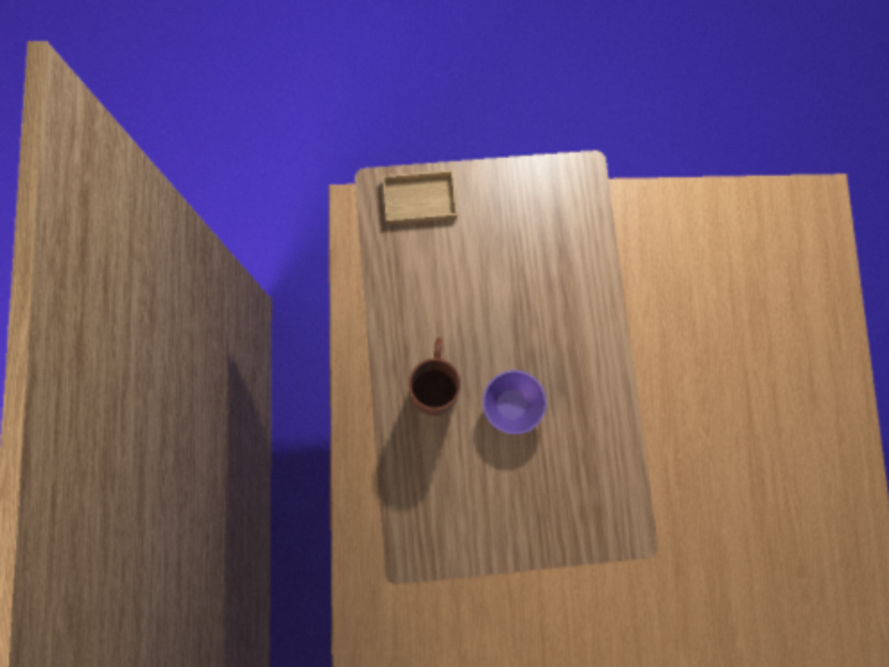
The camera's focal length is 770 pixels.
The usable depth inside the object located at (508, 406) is 3.8 cm.
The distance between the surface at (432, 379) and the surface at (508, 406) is 11.8 cm.
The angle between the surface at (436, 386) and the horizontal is 0 degrees.
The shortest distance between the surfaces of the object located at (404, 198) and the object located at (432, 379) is 19.5 cm.
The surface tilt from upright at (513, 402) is 89 degrees.
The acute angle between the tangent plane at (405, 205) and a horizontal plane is 0 degrees.
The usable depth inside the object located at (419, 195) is 1.6 cm.
